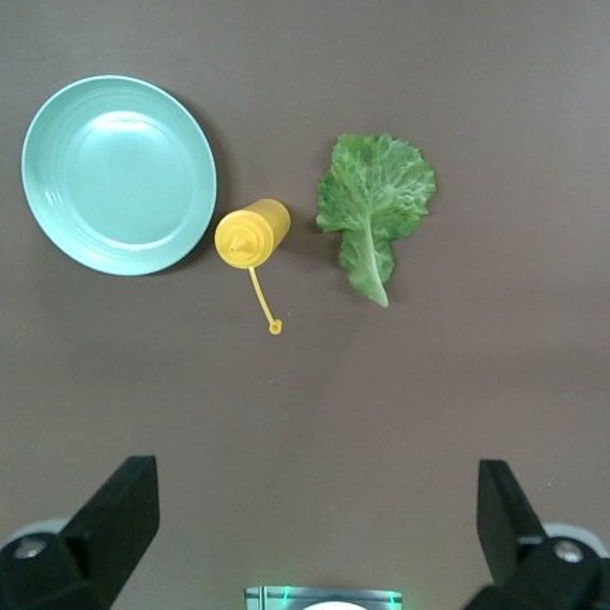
<question>I need to know which of the yellow squeeze bottle and the green lettuce leaf is closer to the gripper fingertips.</question>
<answer>My pick is the yellow squeeze bottle.</answer>
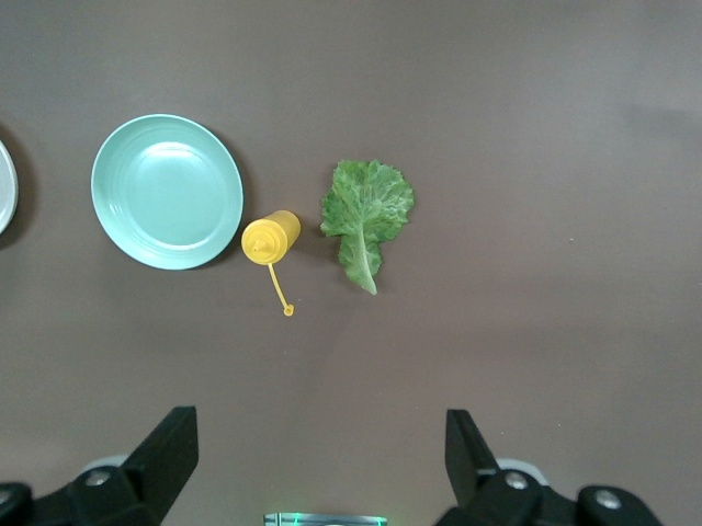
<question>I need to know which of the green lettuce leaf and the yellow squeeze bottle is closer to the gripper fingertips.</question>
<answer>My pick is the yellow squeeze bottle.</answer>
